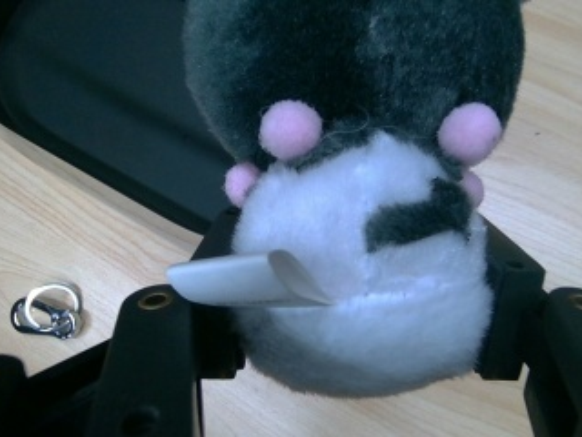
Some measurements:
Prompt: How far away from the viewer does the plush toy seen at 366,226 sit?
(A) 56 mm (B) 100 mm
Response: (A) 56 mm

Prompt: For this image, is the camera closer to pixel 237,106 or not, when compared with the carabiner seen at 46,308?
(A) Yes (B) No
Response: (A) Yes

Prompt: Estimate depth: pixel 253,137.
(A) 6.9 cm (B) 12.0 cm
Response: (A) 6.9 cm

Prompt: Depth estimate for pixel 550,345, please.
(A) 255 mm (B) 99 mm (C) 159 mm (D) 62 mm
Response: (D) 62 mm

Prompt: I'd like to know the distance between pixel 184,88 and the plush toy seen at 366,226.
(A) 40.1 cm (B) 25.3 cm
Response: (B) 25.3 cm

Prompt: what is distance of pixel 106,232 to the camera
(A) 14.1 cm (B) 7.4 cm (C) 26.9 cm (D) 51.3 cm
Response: (C) 26.9 cm

